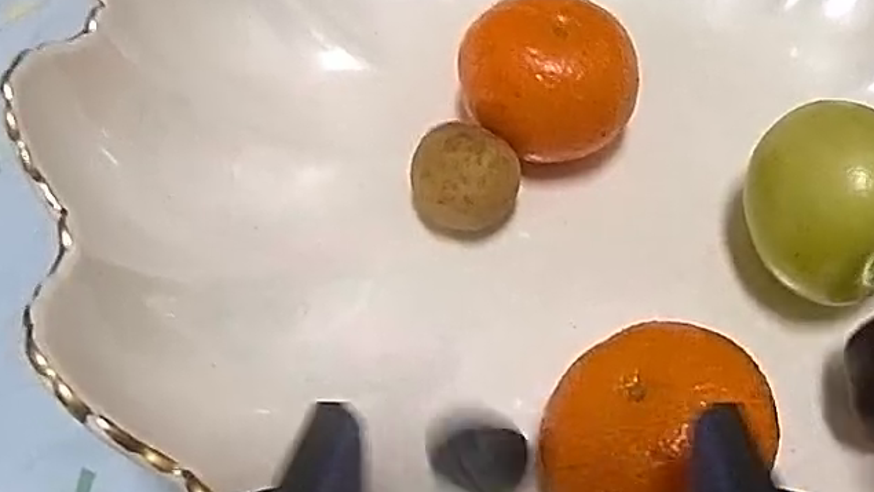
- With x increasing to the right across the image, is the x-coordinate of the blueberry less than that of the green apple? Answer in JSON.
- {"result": "yes"}
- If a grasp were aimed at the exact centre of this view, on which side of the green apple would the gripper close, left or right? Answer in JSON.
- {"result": "left"}
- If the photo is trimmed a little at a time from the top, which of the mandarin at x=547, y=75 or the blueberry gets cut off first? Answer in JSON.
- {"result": "the mandarin"}
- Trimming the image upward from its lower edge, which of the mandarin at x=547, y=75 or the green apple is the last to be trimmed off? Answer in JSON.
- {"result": "the mandarin"}
